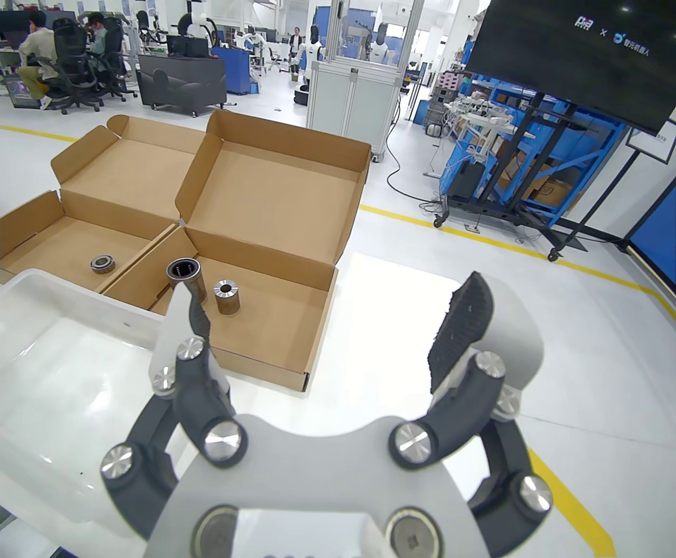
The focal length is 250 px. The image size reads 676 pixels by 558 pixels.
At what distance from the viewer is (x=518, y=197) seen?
76.79 inches

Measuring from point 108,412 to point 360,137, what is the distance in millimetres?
2971

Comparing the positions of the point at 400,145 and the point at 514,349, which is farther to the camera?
the point at 400,145

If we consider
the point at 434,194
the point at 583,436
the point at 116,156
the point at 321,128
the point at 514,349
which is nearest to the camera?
the point at 514,349

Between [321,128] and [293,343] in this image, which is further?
[321,128]

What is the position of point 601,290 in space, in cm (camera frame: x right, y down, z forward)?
(197.8, 16.7, 167.3)

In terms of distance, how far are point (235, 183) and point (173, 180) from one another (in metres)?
0.171

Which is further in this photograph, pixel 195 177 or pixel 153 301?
pixel 195 177

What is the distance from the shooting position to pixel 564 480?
2.603 feet

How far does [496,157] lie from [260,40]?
581.5cm

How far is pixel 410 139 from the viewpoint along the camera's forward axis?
371.8cm

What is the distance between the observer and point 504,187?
81.79 inches

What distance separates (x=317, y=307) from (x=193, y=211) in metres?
0.304

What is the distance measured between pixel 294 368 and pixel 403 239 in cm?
154.8

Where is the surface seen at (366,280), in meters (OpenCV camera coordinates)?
(0.078, 0.027, 0.535)

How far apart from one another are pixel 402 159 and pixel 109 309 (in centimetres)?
321.9

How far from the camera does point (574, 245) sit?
2103mm

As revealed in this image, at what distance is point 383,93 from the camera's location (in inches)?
94.42

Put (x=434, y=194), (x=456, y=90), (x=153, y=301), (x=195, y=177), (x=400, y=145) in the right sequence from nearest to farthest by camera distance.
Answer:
1. (x=153, y=301)
2. (x=195, y=177)
3. (x=434, y=194)
4. (x=400, y=145)
5. (x=456, y=90)

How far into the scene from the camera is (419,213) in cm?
209.0

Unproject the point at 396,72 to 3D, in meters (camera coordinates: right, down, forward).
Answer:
(0.631, -1.842, 2.286)

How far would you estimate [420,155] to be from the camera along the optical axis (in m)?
3.251

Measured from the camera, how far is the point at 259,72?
184.90 inches
